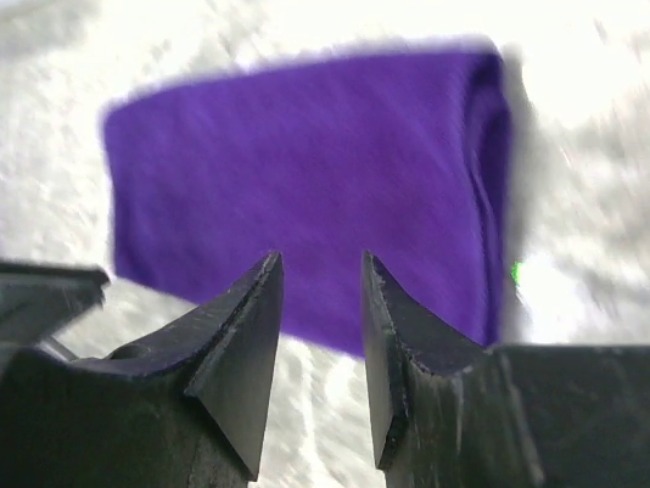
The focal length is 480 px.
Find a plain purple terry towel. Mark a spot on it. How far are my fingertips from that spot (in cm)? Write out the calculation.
Where the fingertips would meet: at (319, 266), depth: about 14.9 cm
Plain purple terry towel: at (323, 161), depth: about 25.4 cm
Forward = object depth - fingertip depth = 25.4 - 14.9 = 10.5 cm
Right of the fingertips: about -0.2 cm
Down from the fingertips: about -4.3 cm
Straight-line distance = sqrt(forward^2 + right^2 + down^2) = sqrt(10.5^2 + (-0.2)^2 + (-4.3)^2) = 11.3 cm
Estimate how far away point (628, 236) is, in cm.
17.4
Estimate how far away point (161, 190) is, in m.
0.349
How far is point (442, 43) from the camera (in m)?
0.212
